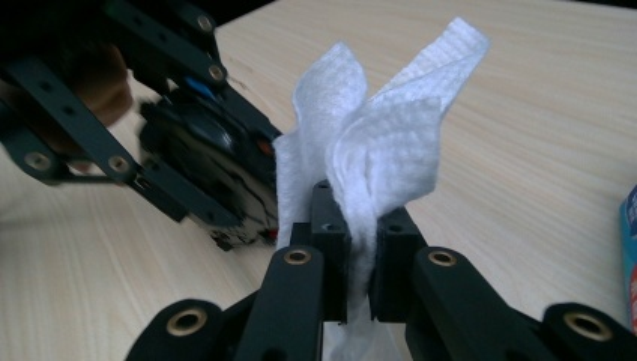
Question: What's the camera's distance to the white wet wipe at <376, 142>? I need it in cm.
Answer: 8.9 cm

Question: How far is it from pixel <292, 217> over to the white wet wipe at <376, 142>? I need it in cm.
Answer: 3.6 cm

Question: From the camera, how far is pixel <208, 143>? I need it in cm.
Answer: 13.3 cm

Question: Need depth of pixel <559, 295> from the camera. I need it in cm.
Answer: 16.4 cm

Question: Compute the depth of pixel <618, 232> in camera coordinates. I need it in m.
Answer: 0.181 m

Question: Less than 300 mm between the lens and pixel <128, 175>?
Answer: yes

